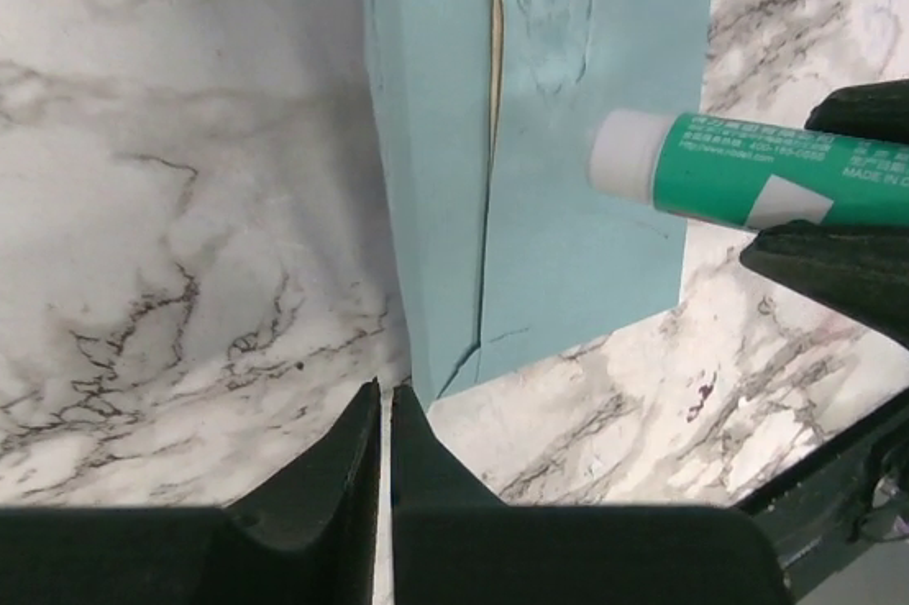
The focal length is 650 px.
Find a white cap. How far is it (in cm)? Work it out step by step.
Location: (625, 153)
Edges: (615, 196), (639, 112)
Apparent span = sqrt((639 - 615)^2 + (196 - 112)^2) = 87 px
Real span ≈ 1.7 cm
Depth = focal length * real span / apparent span = 650 * 1.7 / 87 = 12.7 cm
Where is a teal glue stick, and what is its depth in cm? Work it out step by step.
Location: (749, 176)
Edges: (757, 228), (772, 126)
Apparent span = sqrt((772 - 757)^2 + (228 - 126)^2) = 103 px
Real span ≈ 1.8 cm
Depth = focal length * real span / apparent span = 650 * 1.8 / 103 = 11.4 cm
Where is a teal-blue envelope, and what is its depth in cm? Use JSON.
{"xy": [522, 263], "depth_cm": 20.7}
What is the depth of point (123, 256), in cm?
14.8
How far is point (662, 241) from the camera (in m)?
0.235
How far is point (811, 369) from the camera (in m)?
0.332
